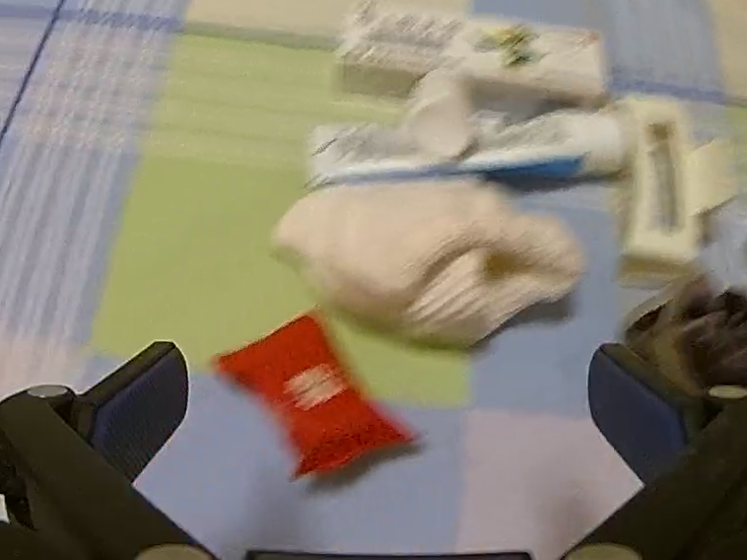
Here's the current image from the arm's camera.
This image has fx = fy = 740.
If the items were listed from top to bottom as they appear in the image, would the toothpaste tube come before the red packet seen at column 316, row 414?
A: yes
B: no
A
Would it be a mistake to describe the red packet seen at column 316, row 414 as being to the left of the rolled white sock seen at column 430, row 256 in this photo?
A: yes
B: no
B
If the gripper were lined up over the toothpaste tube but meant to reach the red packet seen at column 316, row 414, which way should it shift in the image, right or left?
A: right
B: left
B
